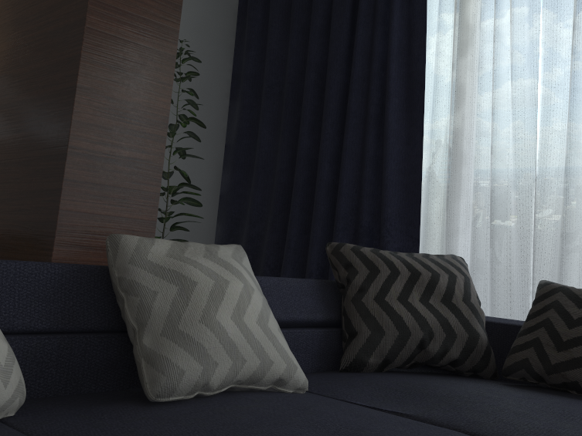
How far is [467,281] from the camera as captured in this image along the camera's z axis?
2527mm

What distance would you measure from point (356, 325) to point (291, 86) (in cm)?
224

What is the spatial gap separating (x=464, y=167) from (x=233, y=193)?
5.46ft

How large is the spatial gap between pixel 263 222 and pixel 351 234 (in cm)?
72

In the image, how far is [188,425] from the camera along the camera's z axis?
4.65 feet

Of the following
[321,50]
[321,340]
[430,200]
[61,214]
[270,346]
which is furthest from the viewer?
[321,50]

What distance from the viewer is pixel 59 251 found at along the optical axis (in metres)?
2.74

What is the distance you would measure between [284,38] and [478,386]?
2.93 metres

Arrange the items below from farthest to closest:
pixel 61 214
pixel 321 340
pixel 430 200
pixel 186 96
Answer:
pixel 186 96 → pixel 430 200 → pixel 61 214 → pixel 321 340

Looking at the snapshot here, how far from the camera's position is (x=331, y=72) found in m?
3.95

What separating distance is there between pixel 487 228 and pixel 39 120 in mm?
2120

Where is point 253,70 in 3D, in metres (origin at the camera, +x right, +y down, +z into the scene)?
(-0.25, -0.99, 4.51)

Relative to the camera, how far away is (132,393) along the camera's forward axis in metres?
1.73

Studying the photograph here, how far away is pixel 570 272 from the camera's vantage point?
2.97 meters

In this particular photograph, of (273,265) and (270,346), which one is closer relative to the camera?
(270,346)

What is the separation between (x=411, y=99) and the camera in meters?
3.60

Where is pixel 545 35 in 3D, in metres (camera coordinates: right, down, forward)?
(1.22, -0.87, 3.15)

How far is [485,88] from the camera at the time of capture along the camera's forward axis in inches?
132

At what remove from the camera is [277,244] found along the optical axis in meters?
4.20

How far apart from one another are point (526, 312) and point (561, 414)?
141cm

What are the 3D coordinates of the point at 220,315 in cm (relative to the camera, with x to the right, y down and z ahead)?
(-17, 24, 173)

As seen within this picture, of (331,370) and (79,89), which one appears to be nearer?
(331,370)
